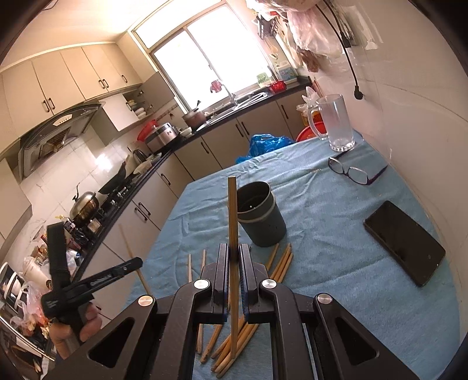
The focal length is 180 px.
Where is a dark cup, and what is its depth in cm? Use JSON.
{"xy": [260, 213], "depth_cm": 28.1}
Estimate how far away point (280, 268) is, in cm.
27.7
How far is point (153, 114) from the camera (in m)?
1.95
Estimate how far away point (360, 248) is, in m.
0.22
